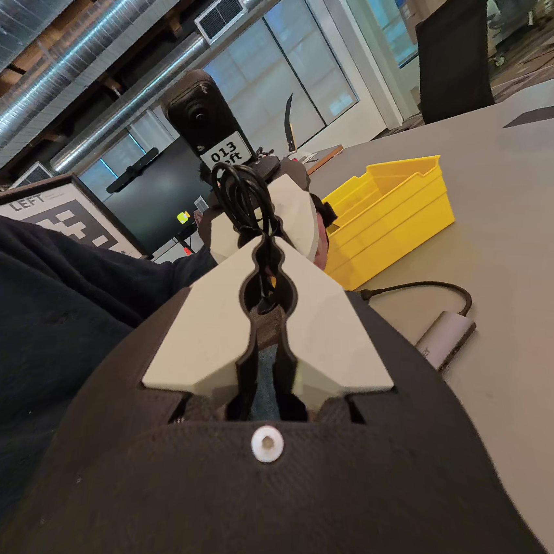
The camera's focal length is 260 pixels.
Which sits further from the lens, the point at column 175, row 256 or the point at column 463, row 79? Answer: The point at column 175, row 256 is deeper.
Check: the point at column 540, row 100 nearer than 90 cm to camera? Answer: yes
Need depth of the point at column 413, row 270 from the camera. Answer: About 37 cm.
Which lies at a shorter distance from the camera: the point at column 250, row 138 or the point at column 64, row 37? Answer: The point at column 64, row 37, I think.
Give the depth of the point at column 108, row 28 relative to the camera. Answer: 234 cm from the camera.
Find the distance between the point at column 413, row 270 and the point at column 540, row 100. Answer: approx 52 cm
